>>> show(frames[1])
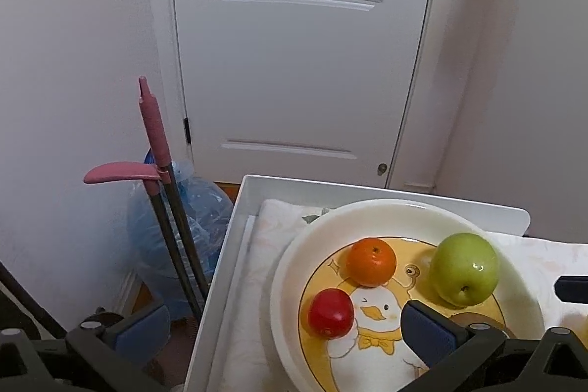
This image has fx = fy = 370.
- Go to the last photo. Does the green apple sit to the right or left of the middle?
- right
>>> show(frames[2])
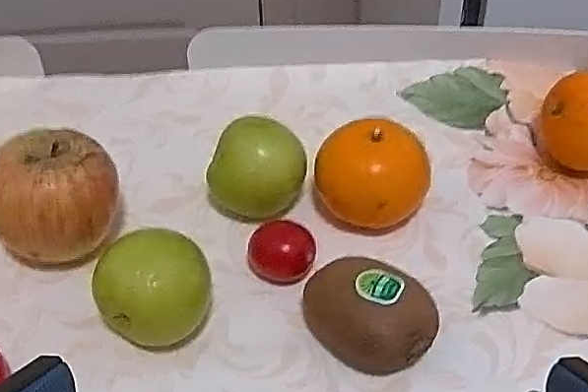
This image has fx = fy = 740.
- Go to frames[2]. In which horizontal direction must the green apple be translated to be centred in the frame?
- right
